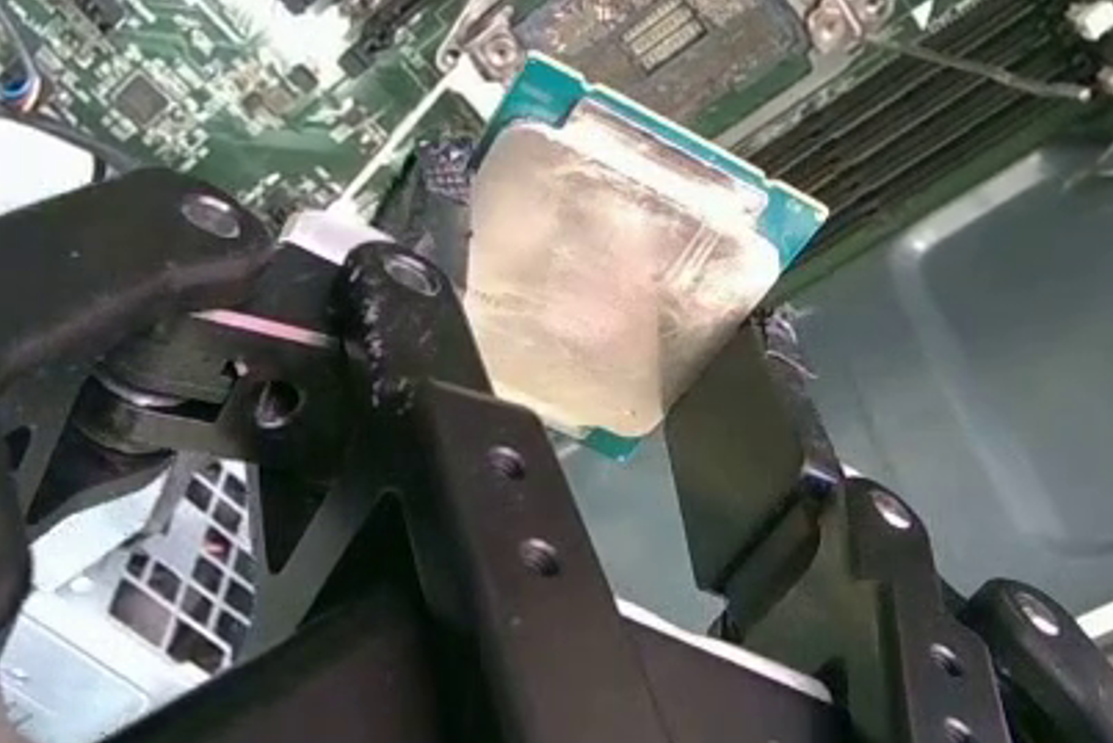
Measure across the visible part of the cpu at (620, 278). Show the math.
Actual span ≈ 4.0 cm
Opposite edges: (469, 196), (726, 336)
Span in the image = sqrt((726 - 469)^2 + (336 - 196)^2) = 293 px
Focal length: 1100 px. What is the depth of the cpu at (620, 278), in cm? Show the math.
Distance from the camera = focal length * actual span / span in the image = 1100 * 4.0 / 293 = 15.0 cm
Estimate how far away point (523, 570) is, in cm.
7.7
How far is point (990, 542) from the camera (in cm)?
22.8
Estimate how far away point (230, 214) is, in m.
0.107
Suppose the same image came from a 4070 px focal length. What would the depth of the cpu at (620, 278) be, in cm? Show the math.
Distance from the camera = focal length * actual span / span in the image = 4070 * 4.0 / 293 = 55.6 cm
